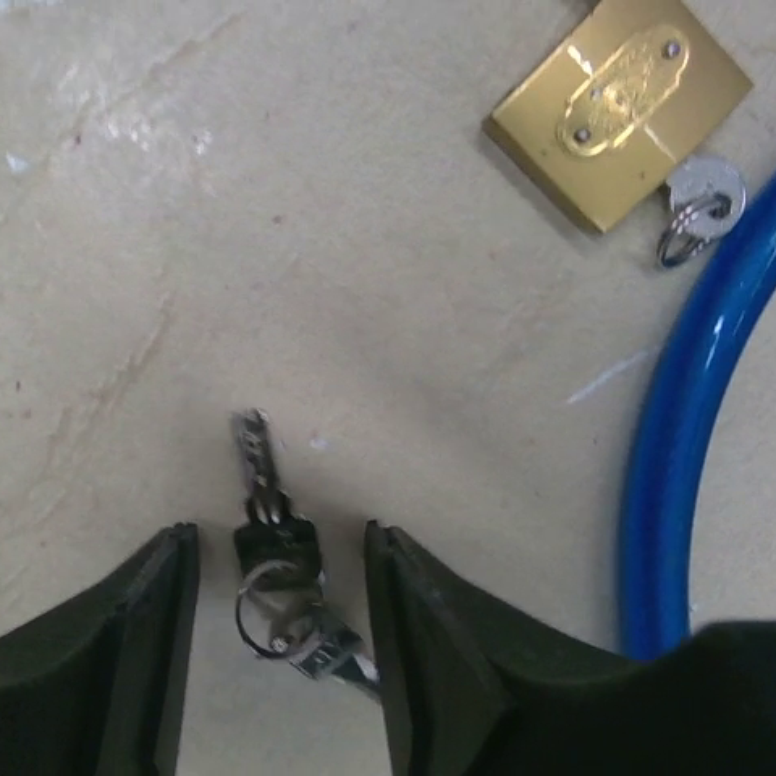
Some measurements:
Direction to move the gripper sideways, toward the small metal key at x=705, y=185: right.
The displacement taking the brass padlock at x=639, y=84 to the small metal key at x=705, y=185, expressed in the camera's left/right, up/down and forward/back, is 17 millimeters to the right, 15 millimeters down and 10 millimeters forward.
